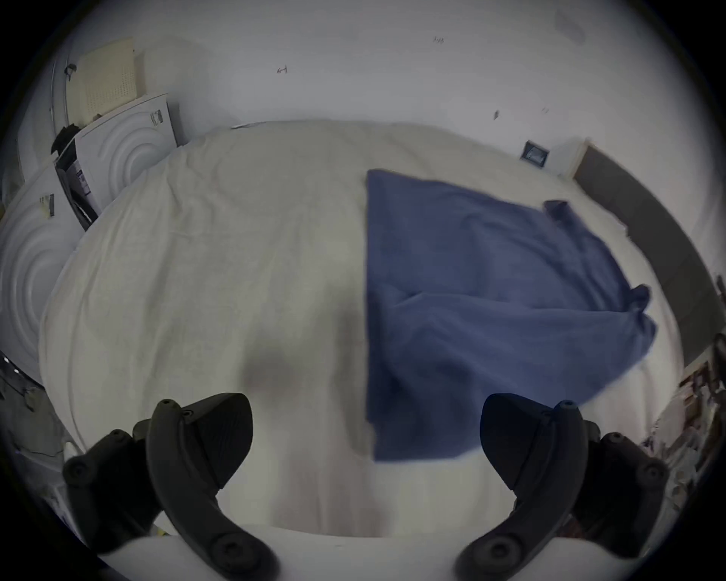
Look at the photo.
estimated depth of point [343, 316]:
17.6 centimetres
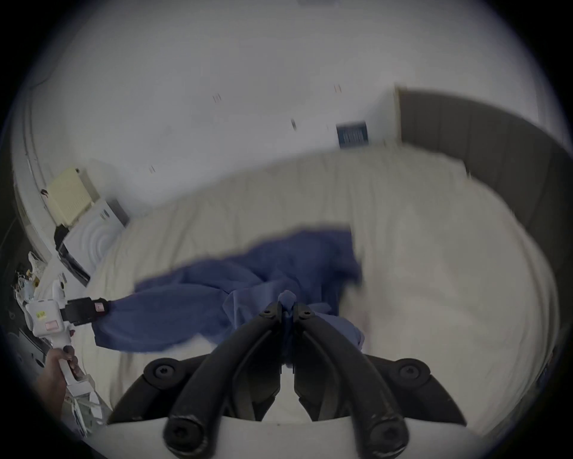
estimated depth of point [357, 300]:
24.0 centimetres
